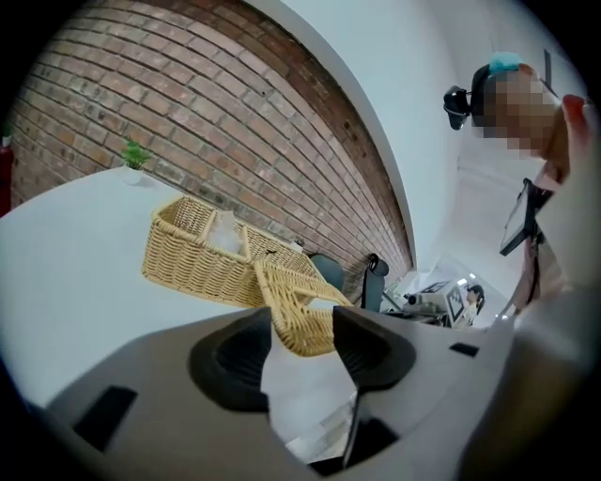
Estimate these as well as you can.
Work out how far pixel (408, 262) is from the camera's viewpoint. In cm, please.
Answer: Roughly 218.0 cm.
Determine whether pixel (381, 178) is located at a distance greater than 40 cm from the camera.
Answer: yes
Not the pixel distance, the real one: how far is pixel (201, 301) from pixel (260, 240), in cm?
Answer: Looks like 16.4 cm.
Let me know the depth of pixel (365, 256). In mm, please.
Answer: Around 1185 mm.
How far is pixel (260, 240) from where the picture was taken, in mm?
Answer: Roughly 298 mm from the viewpoint.
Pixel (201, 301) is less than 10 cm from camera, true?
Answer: no
